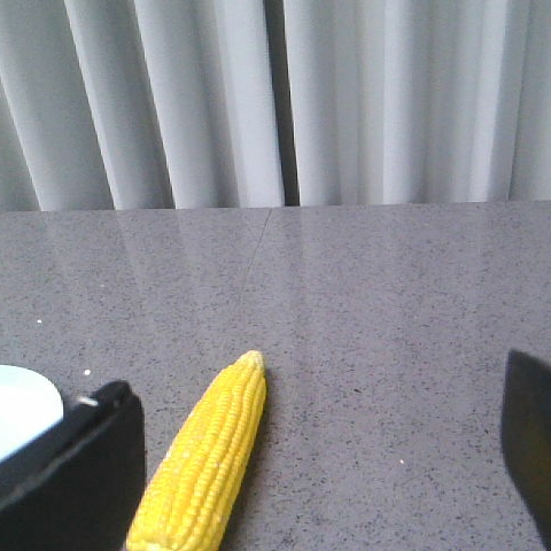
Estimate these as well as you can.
(1) In order to align with the corn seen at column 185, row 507, should the arm translate left or right?
Solution: left
(2) how far till the fingertips are even with the corn
Solution: 14.7 cm
(3) How far is the plate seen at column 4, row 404 displaced sideways from the gripper fingers?
Solution: left: 25.4 cm
(4) In the wrist image, what vertical offset does the corn have from the end effector's pointing axis?
Solution: down: 16.5 cm
